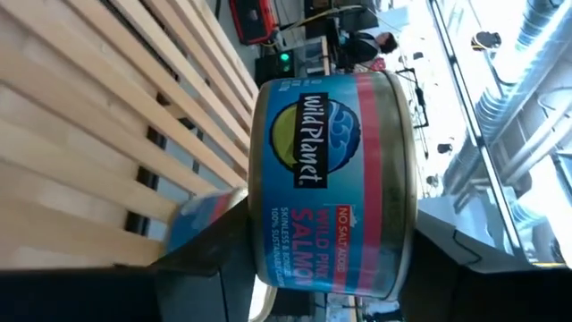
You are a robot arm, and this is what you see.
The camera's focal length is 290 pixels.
- Does the can measure less than 0.02m from side to side? True or false?
- False
- Looking at this picture, how long is the can (metres)?
- Approx. 0.068m
